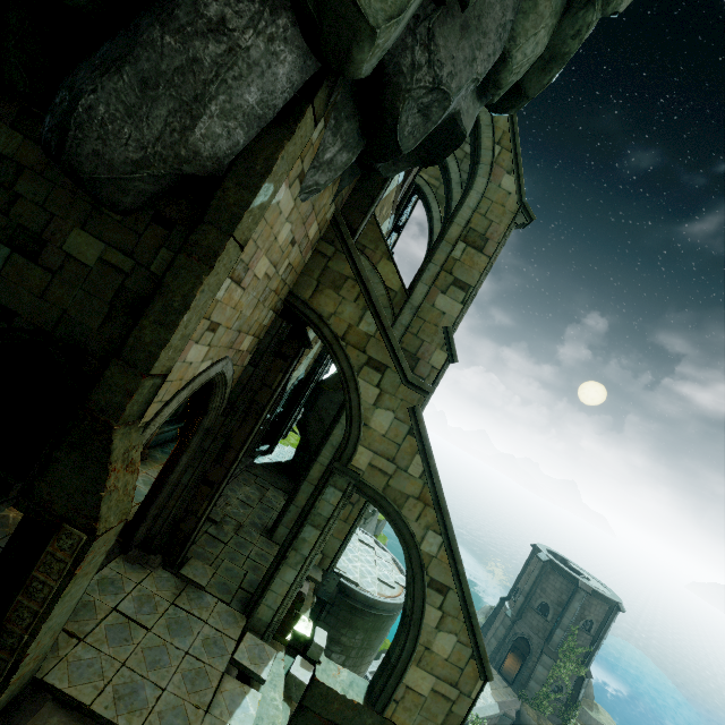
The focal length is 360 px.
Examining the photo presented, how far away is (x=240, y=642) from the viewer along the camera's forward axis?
856 cm

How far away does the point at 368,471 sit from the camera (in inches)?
372

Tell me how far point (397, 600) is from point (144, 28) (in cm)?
1738

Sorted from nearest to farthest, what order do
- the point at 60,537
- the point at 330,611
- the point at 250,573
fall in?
1. the point at 60,537
2. the point at 250,573
3. the point at 330,611

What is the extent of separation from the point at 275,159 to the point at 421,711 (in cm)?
1292

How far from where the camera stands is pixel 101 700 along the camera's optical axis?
6043 millimetres

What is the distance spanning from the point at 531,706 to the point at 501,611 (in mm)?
6376

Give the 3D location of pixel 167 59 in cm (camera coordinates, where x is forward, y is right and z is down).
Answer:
(464, -250, -388)

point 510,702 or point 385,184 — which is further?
point 510,702

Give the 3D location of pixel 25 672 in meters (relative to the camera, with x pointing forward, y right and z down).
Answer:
(5.41, -5.03, 4.62)

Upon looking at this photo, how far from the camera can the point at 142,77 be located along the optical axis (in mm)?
4656

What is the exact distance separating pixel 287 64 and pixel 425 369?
33.8 feet

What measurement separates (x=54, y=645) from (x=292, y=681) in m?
5.23

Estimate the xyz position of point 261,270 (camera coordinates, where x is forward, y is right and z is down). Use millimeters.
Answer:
(7070, -1977, -1801)

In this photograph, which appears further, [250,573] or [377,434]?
[250,573]

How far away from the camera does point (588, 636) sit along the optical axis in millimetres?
27922

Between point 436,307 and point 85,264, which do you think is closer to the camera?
point 85,264

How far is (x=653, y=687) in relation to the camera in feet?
216

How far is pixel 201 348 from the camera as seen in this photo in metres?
6.45

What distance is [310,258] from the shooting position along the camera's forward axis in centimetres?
960

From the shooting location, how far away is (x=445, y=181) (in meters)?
18.5

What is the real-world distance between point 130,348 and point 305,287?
194 inches

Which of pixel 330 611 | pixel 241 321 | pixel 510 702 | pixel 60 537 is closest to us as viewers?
pixel 60 537
